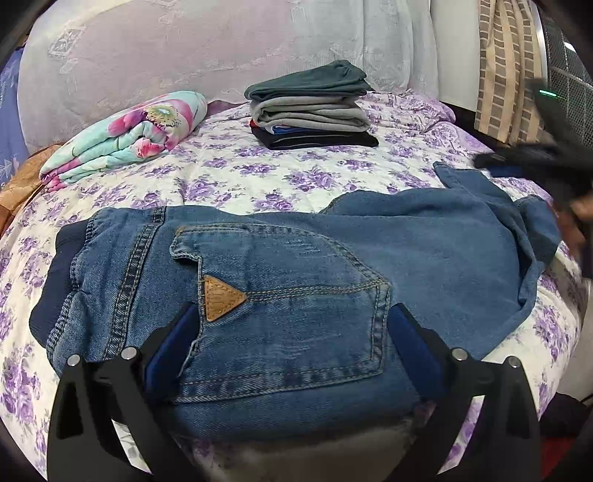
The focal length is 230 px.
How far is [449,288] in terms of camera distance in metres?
0.114

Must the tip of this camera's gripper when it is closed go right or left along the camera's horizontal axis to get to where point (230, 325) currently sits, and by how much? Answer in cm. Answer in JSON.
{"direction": "left", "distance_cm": 2.8}

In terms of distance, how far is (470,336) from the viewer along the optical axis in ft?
0.290

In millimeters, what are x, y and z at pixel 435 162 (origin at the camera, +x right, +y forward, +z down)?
(287, 378, -164)

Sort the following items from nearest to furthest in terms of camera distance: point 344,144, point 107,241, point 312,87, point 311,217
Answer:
point 107,241
point 311,217
point 312,87
point 344,144

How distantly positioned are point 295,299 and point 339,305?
22 mm

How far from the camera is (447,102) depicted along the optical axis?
746mm

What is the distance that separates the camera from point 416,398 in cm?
6.6

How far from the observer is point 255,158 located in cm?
35.4

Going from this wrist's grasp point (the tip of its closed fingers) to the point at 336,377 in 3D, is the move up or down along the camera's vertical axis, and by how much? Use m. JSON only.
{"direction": "down", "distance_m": 0.018}

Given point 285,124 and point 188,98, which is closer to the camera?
point 285,124

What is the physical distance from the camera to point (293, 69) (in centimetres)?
61.6

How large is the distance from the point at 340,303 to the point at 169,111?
1.603ft

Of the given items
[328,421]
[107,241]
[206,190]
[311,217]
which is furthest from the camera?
[206,190]

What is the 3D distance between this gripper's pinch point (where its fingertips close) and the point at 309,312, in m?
0.029

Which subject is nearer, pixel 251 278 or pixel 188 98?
pixel 251 278

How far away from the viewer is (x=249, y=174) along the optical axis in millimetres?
297

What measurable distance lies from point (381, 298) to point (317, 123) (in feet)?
1.228

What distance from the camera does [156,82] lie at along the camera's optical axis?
0.534 metres

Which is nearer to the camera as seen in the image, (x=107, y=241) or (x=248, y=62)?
(x=107, y=241)

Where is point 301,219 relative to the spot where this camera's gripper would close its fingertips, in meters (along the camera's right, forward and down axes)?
(0.005, 0.030, -0.052)

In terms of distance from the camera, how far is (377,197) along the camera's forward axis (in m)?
0.181

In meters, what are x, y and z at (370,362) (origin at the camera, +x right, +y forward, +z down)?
(0.032, 0.083, 0.050)

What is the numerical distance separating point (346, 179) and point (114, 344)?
292mm

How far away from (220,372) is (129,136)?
1.556 ft

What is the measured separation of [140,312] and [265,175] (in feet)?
0.815

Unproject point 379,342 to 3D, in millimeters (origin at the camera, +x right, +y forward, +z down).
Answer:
(38, 91, 44)
